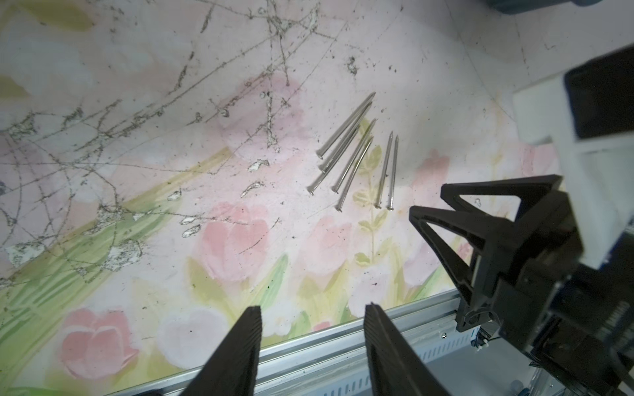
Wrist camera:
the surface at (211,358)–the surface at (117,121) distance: 6.0 inches.
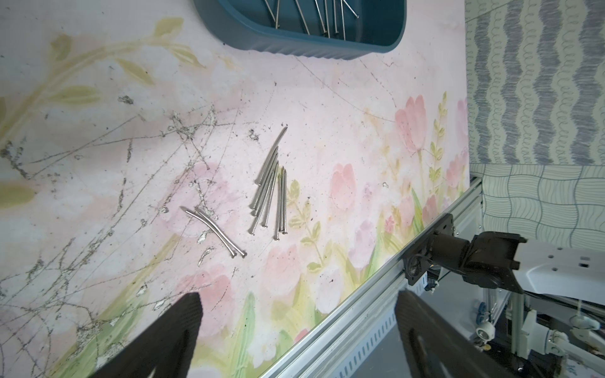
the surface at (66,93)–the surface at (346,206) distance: 12.2 inches.
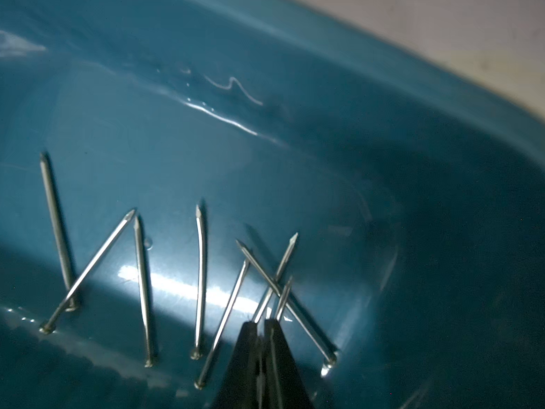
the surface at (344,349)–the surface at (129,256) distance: 4.5 inches.
